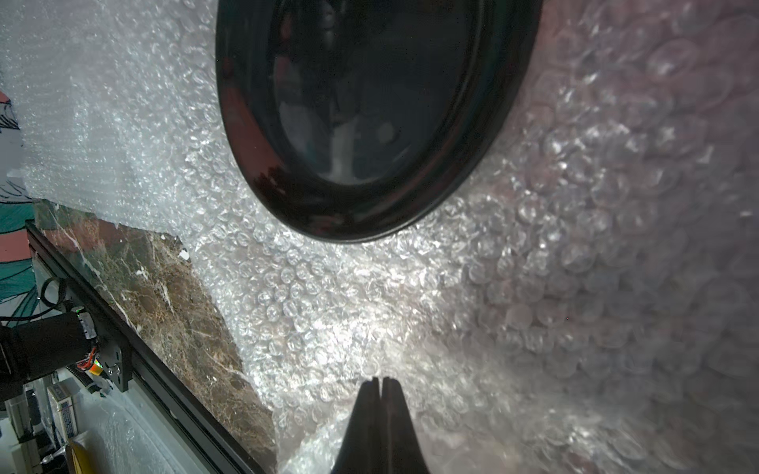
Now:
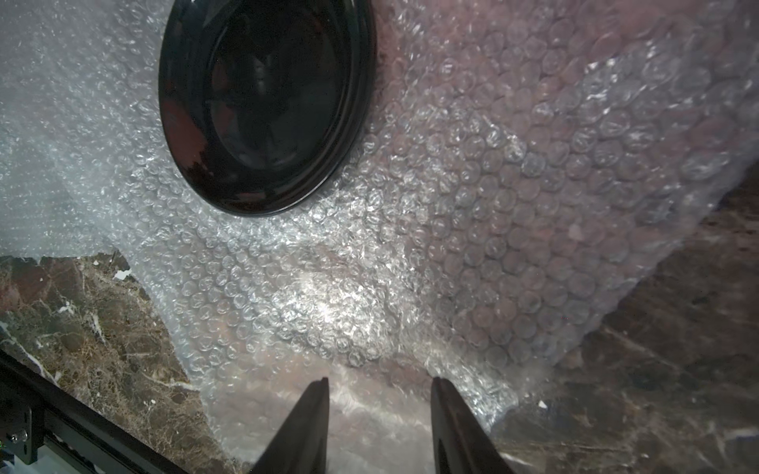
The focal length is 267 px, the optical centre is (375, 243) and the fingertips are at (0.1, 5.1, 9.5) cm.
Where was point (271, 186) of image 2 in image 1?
[346, 211]
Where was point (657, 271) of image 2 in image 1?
out of view
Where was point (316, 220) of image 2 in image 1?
[396, 252]
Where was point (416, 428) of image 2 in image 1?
out of view
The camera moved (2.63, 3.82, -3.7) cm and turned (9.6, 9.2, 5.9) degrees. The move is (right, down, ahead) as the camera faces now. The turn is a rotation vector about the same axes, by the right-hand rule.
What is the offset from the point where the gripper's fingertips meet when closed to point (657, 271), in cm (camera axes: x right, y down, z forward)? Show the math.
Same point in image 1: out of view, so can't triangulate
Depth by eye ≈ 11.2 cm
Right of the camera = (x - centre x) · depth / focal length = (657 - 375) · 11.2 / 267 = 11.8 cm
Down from the camera = (y - centre y) · depth / focal length = (271 - 243) · 11.2 / 267 = 1.2 cm
Offset = (right, down, depth) - fingertips = (11.8, 1.2, 11.2) - (0.1, 5.1, 9.5) = (11.7, -3.9, 1.7) cm
Between the fingers? no
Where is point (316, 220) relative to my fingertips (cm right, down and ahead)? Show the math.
Same point in image 1: (396, 252)
Lens distortion: small
Without the rotation = (396, 252) rotated by (-9.6, -9.2, -5.9) degrees = (356, 297)
Shift in y = 297 - 220 = 77 px
Pixels from centre = 297 - 243 = 54 px
Depth = (focal length · move down - pixels from centre · move ahead) / shift = (267 · 3.82 - 54 · (-3.7)) / 77 = (1019.94 - (-199.8)) / 77 = 1219.74 / 77 = 15.8 cm
Right of the camera ≈ -3.5 cm
Down from the camera ≈ -1.2 cm
Offset = (right, down, depth) - fingertips = (-3.5, -1.2, 15.8) - (0.1, 5.1, 9.5) = (-3.6, -6.3, 6.3) cm
Between the fingers? no
